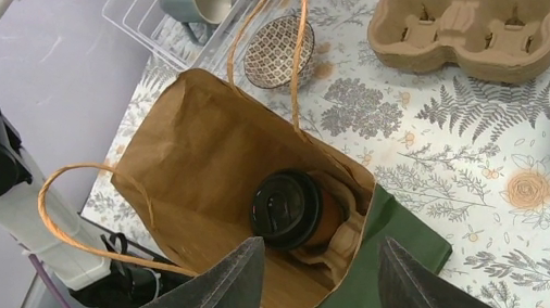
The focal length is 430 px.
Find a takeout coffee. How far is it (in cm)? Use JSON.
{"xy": [295, 215], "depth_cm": 43.9}
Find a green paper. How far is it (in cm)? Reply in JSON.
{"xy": [391, 218], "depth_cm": 30.8}
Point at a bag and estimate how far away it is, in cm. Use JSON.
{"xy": [208, 142], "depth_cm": 40.6}
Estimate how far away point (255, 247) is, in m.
0.133
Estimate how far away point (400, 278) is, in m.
0.105
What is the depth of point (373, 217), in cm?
27.2
